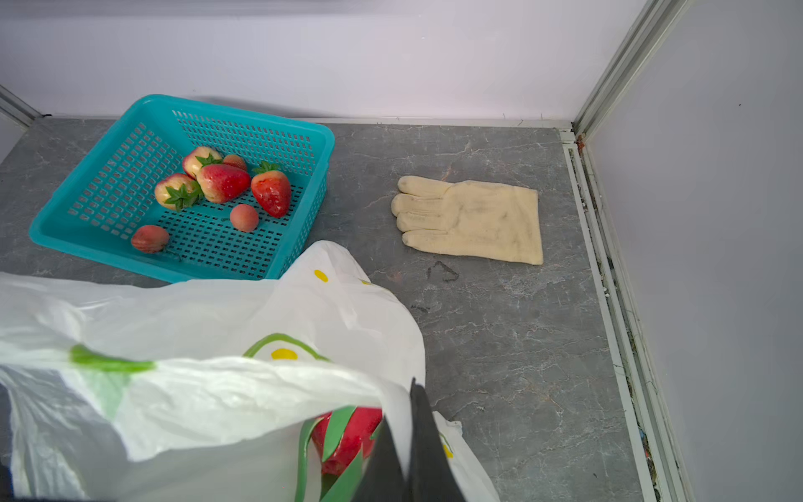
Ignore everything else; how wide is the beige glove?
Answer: 12.9 centimeters
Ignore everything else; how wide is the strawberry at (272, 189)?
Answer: 5.9 centimeters
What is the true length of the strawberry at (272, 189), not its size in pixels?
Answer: 8.7 centimeters
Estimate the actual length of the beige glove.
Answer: 24.4 centimeters
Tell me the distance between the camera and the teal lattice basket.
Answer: 43.2 centimeters
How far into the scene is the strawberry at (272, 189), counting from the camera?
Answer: 45.9 centimeters
